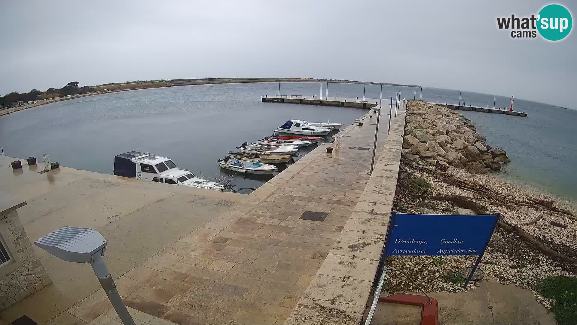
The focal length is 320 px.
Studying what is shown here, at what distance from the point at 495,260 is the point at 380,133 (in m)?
12.9

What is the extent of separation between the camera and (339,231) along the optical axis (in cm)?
645

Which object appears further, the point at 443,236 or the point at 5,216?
the point at 5,216

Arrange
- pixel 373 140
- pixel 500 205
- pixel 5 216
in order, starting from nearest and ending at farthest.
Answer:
pixel 5 216 → pixel 500 205 → pixel 373 140

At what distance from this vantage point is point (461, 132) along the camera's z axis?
84.2 ft

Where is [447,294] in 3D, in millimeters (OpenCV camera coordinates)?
(2459, 2048, 4977)

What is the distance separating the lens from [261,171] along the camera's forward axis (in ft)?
63.9

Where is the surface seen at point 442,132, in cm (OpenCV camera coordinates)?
(1055, -205, 2198)

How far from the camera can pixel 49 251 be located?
7.36 ft

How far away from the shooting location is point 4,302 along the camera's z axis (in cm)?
542

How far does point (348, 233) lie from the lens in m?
4.48

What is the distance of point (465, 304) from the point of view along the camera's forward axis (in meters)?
4.84

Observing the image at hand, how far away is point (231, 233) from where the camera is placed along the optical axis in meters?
6.38

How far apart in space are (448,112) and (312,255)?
38917 millimetres

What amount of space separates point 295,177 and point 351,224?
5.13 meters

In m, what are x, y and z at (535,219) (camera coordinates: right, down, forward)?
(6.92, 1.61, 9.01)

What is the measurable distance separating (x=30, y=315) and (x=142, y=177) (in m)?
10.6

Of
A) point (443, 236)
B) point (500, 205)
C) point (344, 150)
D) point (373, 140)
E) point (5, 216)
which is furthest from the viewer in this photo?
point (373, 140)

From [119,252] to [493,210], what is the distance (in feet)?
32.5

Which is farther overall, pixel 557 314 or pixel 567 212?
pixel 567 212

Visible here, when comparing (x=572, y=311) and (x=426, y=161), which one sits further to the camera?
(x=426, y=161)

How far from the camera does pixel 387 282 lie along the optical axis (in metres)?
5.03

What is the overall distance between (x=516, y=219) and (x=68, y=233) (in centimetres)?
1022
